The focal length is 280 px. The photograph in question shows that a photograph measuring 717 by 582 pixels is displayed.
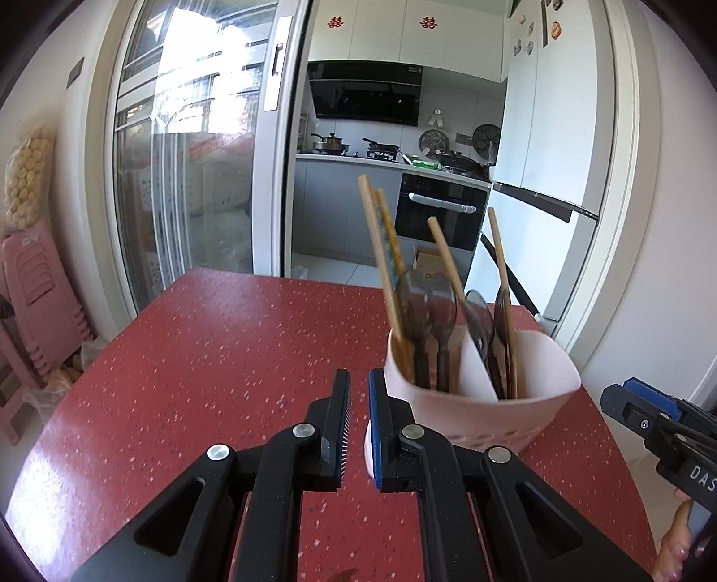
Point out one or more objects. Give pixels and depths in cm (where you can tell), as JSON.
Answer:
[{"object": "sliding glass door", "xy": [193, 179]}, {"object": "pale pink utensil holder", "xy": [489, 403], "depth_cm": 14.6}, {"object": "red speckled table", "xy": [188, 358], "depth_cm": 30.6}, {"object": "white fridge", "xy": [551, 179], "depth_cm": 56.1}]

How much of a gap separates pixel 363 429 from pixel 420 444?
213 mm

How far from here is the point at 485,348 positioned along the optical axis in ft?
0.641

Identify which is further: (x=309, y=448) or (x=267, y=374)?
(x=267, y=374)

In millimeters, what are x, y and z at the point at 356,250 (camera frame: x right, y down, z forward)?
(-44, -410, 2001)

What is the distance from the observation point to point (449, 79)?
1.517m

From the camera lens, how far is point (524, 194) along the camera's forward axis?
765mm

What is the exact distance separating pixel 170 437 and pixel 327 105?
2454 mm

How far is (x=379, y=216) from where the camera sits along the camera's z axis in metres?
0.188

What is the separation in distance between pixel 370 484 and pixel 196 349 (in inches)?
10.86

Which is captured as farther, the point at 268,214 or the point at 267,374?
the point at 268,214

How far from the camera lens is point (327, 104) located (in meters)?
1.850

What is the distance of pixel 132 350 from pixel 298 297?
296 millimetres

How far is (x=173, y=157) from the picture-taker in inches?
19.22

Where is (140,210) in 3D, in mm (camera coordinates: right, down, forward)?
(-696, -299, 621)

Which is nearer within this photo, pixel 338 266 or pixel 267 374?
pixel 267 374

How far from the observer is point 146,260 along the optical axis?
2.363ft

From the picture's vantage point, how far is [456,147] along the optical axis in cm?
190.3
